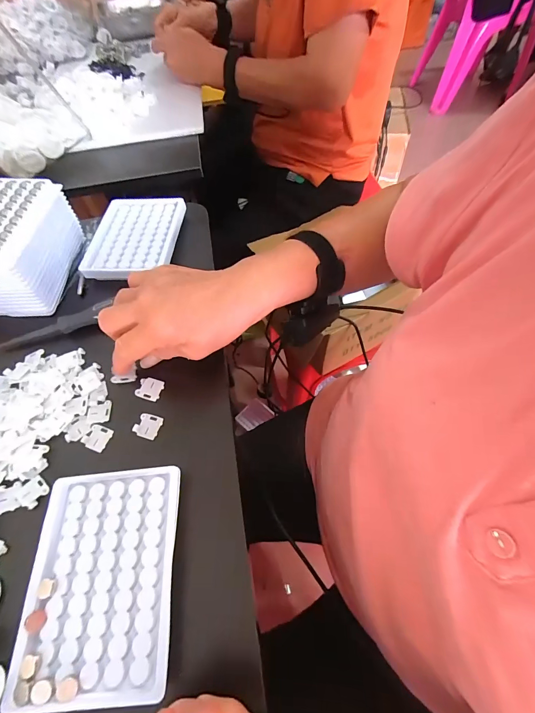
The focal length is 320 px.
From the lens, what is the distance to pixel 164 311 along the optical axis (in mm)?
246

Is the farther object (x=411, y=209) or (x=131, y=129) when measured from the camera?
(x=131, y=129)

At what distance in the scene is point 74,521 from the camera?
238 mm

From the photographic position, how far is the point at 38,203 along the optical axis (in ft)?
1.099

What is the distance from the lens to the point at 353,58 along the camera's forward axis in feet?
1.737

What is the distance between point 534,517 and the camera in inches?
5.86

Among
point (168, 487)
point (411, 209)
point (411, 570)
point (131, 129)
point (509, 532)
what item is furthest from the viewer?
point (131, 129)

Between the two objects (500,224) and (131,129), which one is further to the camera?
(131,129)

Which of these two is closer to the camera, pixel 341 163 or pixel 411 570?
pixel 411 570

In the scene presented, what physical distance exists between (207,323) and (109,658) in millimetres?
226

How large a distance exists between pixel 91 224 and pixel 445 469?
1.571 ft

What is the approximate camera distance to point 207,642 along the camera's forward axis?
208 mm

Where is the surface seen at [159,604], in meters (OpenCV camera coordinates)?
(-0.071, 0.162, 0.210)

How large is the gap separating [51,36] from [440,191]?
91.9cm

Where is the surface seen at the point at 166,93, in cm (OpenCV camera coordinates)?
(-18.8, -49.2, 60.1)

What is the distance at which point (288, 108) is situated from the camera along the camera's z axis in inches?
23.48

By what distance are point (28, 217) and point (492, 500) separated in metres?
0.441

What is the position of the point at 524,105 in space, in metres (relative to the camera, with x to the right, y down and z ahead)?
(0.141, -0.138, 0.177)

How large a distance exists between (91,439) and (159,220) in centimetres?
27.4

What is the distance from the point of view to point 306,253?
0.296 metres

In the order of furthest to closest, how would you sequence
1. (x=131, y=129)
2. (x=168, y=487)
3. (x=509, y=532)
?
(x=131, y=129), (x=168, y=487), (x=509, y=532)

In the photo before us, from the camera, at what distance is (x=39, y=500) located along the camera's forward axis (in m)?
0.254

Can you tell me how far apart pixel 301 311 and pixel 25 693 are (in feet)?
1.097
